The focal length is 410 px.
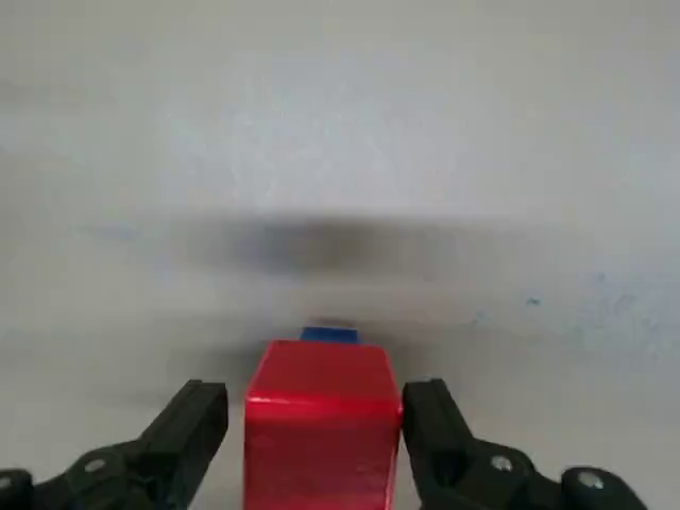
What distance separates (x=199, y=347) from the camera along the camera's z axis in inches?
9.20

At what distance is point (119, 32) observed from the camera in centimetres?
21.2

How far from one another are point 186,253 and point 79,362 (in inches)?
3.57

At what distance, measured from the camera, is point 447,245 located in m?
0.23

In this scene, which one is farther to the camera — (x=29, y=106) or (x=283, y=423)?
(x=29, y=106)

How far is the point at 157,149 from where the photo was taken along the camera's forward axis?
0.720 feet

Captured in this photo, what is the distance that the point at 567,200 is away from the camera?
22.6 cm

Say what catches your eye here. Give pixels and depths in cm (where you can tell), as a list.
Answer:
- blue wooden cube [329,336]
- red wooden cube [323,431]: 12.4 cm

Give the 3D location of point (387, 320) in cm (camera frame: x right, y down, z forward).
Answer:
(2.5, 3.4, 23.3)

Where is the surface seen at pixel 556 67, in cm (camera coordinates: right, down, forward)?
(11.3, -10.2, 21.7)

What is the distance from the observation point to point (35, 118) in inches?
8.53

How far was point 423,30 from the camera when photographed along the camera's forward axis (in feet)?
0.70

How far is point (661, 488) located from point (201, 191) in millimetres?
324

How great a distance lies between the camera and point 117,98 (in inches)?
8.50

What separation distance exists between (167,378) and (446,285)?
169mm

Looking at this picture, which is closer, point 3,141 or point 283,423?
point 283,423

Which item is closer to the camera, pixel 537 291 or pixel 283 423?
pixel 283 423

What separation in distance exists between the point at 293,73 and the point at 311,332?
13.9cm
